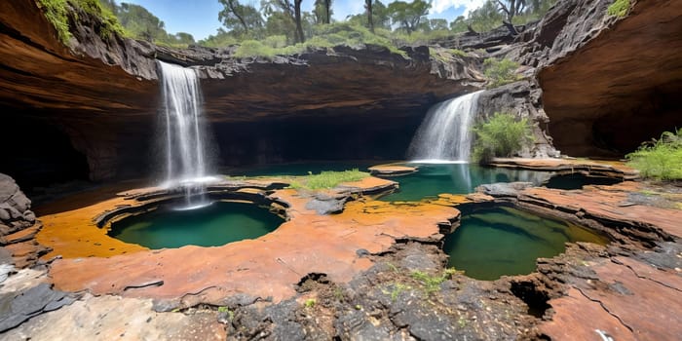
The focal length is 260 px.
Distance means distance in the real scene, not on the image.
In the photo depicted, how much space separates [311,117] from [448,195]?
1181 cm

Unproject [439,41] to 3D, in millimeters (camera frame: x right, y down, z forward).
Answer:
(8506, -11104, 22016)

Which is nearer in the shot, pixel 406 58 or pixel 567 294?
pixel 567 294

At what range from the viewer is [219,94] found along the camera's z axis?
10.3m

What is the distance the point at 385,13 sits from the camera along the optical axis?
1141 inches

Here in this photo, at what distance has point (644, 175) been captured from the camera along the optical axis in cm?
571

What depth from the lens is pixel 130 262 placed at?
2.89 m

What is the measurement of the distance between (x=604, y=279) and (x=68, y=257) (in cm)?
565

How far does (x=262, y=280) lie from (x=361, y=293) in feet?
3.04

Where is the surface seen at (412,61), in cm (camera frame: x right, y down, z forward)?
(301, -456, 1074)

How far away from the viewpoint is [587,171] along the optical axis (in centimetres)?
698

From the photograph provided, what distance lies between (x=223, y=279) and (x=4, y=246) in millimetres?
3567

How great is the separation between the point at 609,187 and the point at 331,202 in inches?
222

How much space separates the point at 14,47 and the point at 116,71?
1991mm

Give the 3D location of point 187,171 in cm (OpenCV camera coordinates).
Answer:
(-670, 6, 1118)

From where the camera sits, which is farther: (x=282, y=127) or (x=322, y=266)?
(x=282, y=127)

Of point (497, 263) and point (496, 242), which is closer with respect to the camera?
point (497, 263)

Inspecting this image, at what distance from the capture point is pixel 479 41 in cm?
2027

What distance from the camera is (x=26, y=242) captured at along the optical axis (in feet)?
12.0

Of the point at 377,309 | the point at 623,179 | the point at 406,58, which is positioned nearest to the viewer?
the point at 377,309

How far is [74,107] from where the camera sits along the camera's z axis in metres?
8.02

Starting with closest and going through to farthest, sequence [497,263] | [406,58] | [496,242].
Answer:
1. [497,263]
2. [496,242]
3. [406,58]

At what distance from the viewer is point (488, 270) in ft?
9.41
